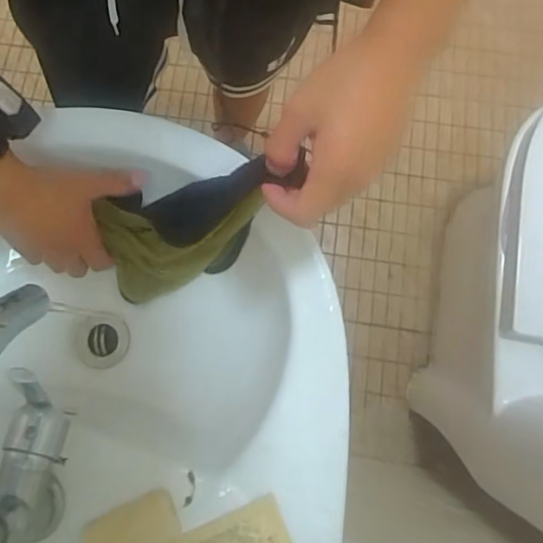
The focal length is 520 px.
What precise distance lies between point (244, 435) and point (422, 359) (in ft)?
2.99

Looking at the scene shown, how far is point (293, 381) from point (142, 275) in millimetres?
199

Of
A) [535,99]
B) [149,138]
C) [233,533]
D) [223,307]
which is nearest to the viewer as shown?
[233,533]

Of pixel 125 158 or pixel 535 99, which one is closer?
pixel 125 158

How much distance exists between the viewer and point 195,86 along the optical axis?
2.795 feet

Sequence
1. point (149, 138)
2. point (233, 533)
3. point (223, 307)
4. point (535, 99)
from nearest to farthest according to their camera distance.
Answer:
point (233, 533) → point (149, 138) → point (223, 307) → point (535, 99)

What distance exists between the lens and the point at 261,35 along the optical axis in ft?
2.31

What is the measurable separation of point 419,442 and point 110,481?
3.047 feet

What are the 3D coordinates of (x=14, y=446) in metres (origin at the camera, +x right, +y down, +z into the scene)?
(-0.198, 0.131, 0.414)

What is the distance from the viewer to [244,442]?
48.1 cm

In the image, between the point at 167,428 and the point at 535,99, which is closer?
the point at 167,428

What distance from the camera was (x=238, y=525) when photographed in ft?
1.52

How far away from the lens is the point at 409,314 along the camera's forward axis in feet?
4.35

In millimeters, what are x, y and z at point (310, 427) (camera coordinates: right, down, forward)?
(31, 128, 481)

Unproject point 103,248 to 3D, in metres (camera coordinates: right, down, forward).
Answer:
(-0.172, -0.024, 0.525)

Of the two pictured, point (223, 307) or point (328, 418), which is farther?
point (223, 307)

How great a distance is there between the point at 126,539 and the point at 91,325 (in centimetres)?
22.1

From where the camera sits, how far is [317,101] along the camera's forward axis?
1.076ft

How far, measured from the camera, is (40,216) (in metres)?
0.46

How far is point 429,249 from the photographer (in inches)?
52.01

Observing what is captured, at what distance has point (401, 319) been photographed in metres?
1.33

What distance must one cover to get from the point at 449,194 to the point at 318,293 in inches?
37.94

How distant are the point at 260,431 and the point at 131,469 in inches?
4.76
